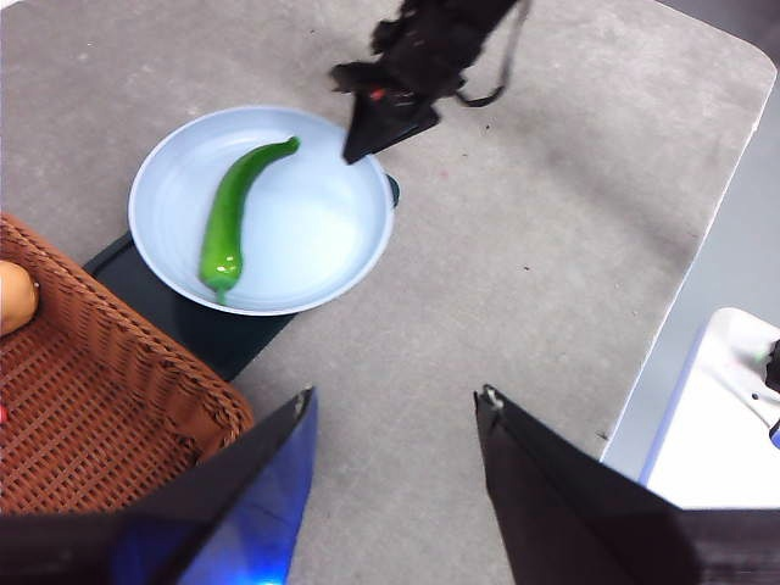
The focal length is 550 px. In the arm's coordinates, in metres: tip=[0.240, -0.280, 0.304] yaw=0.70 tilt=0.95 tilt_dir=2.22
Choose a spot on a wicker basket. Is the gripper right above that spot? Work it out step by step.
Wicker basket: pixel (115, 408)
Going straight down, the gripper lands at: (371, 575)
Gap right in the picture: about -0.187 m
Gap up in the picture: about 0.104 m
Picture right, in the arm's axes = (cos(yaw), sin(yaw)) = (cos(0.70), sin(0.70)) = (0.765, 0.644)
Picture up, in the arm's axes = (-sin(yaw), cos(yaw)) = (-0.644, 0.765)
Move = gap right * picture right + gap up * picture up = -0.187 * (0.765, 0.644) + 0.104 * (-0.644, 0.765) = (-0.210, -0.041) m
Target = tip + move = (0.240, -0.280) + (-0.210, -0.041) = (0.030, -0.321) m
Distance to move = sqrt((-0.210)^2 + (-0.041)^2) = 0.214 m
Lined up (within 0.02 m)? 0.214 >= 0.02, so no
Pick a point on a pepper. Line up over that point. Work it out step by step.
Pepper: pixel (221, 258)
Going straight down, the gripper lands at: (371, 575)
Gap right in the picture: about -0.126 m
Gap up in the picture: about 0.220 m
Picture right, in the arm's axes = (cos(yaw), sin(yaw)) = (cos(0.70), sin(0.70)) = (0.765, 0.644)
Picture up, in the arm's axes = (-sin(yaw), cos(yaw)) = (-0.644, 0.765)
Move = gap right * picture right + gap up * picture up = -0.126 * (0.765, 0.644) + 0.220 * (-0.644, 0.765) = (-0.238, 0.087) m
Target = tip + move = (0.240, -0.280) + (-0.238, 0.087) = (0.002, -0.193) m
Distance to move = sqrt((-0.238)^2 + 0.087^2) = 0.253 m
Lined up before the move (within 0.02 m)? 0.253 >= 0.02, so no
